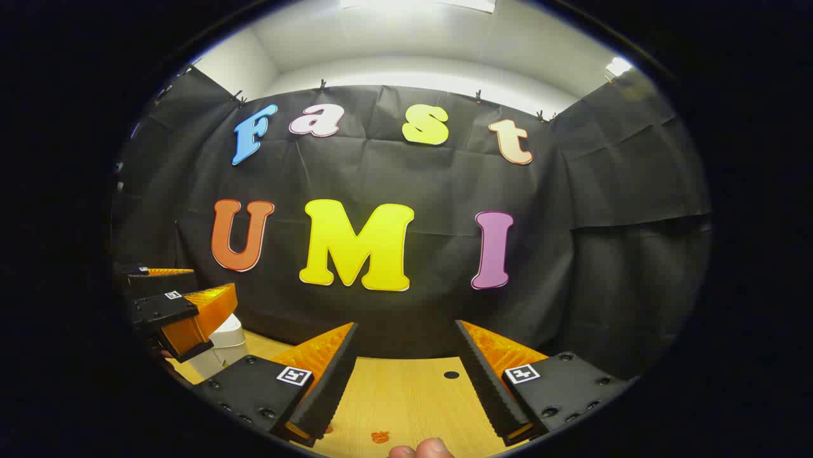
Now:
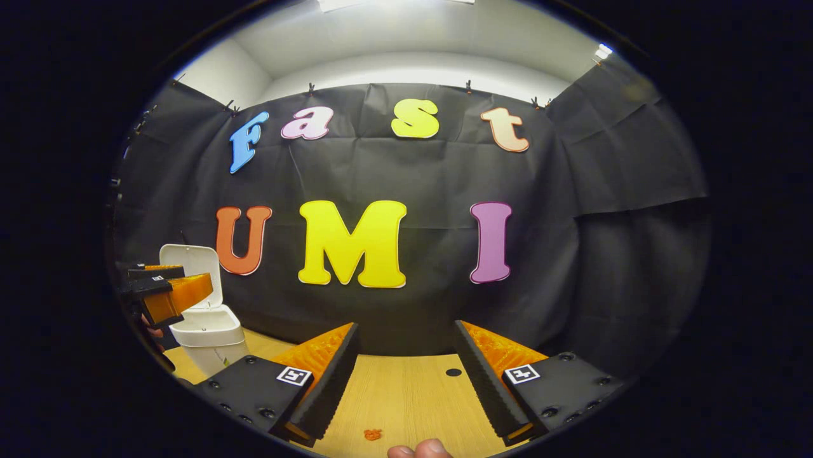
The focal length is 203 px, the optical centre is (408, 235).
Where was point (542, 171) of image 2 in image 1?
[543, 184]
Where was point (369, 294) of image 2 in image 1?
[372, 296]
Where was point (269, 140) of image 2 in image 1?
[276, 134]
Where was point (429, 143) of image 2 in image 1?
[438, 150]
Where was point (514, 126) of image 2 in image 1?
[520, 138]
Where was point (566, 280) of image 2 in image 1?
[560, 289]
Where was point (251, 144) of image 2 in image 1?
[257, 136]
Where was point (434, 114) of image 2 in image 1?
[444, 122]
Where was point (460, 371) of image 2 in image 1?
[458, 374]
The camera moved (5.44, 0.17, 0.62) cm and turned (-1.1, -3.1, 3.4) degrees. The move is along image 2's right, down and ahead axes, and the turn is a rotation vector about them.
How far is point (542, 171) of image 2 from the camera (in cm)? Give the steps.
Same point in image 1: (543, 184)
Lens distortion: too large to triangulate
Depth by eye ≈ 70.5 cm
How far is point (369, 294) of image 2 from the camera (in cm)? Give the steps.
Same point in image 1: (372, 296)
Lens distortion: too large to triangulate
Depth by eye ≈ 62.2 cm
